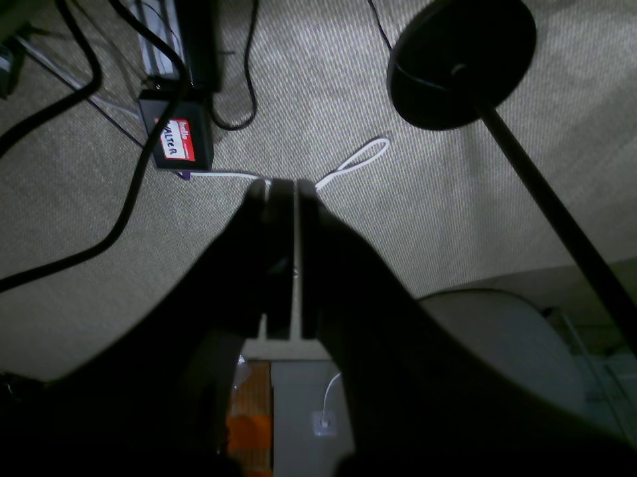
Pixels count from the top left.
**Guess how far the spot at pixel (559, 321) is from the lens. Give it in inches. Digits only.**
53.2

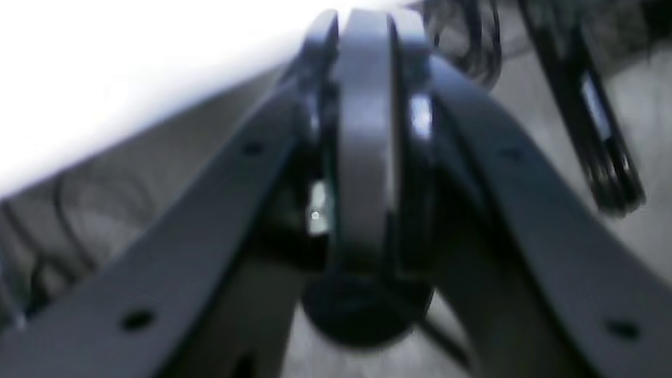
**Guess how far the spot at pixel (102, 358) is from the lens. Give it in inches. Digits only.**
2.3

